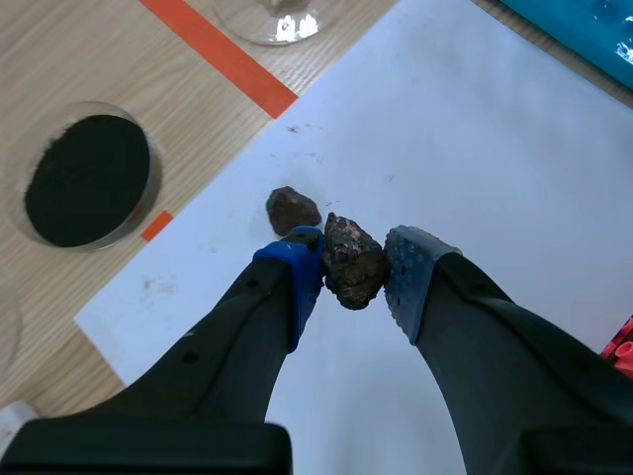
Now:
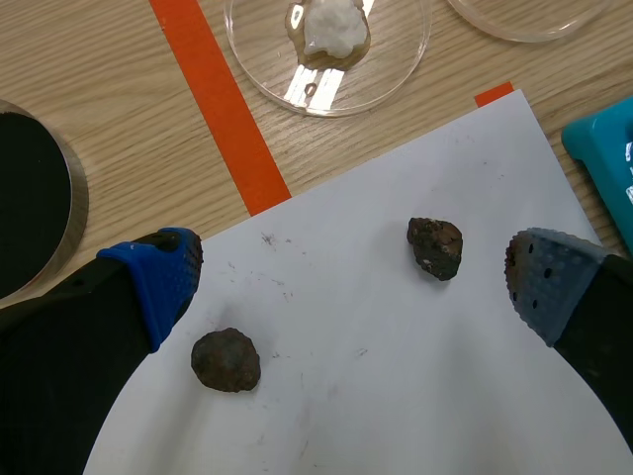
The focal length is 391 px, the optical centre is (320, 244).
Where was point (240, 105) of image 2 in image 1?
[241, 54]
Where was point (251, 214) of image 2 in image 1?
[274, 118]
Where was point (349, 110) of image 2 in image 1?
[317, 29]
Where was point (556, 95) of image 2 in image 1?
out of view
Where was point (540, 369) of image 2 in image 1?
[530, 143]
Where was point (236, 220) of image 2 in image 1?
[265, 125]
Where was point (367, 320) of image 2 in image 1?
[385, 156]
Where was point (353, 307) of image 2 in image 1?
[371, 151]
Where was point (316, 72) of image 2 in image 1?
[284, 16]
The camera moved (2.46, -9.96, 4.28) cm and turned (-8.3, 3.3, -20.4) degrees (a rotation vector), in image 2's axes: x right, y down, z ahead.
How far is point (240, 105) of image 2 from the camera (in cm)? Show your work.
Match in image 1: (241, 54)
Lens distortion: small
Corrected for the turn = (241, 54) rotated by (8.3, -3.3, 20.4) degrees = (299, -45)
Disparity in y = -45 − 105 = -150 px
Pixels from centre = -45 − 244 = -289 px
Depth = (focal length × move down − pixels from centre × move ahead) ÷ disparity = (391 × (-9.96) − (-289) × 4.28) ÷ (-150) = (-3894.36 − (-1236.92)) ÷ (-150) = -2657.44 ÷ (-150) = 17.7 cm
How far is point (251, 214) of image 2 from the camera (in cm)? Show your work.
Match in image 1: (274, 118)
Lens distortion: small
Corrected for the turn = (274, 118) rotated by (8.3, -3.3, 20.4) degrees = (308, 39)
Disparity in y = 39 − 214 = -175 px
Pixels from centre = 39 − 244 = -205 px
Depth = (focal length × move down − pixels from centre × move ahead) ÷ disparity = (391 × (-9.96) − (-205) × 4.28) ÷ (-175) = (-3894.36 − (-877.4)) ÷ (-175) = -3016.96 ÷ (-175) = 17.2 cm
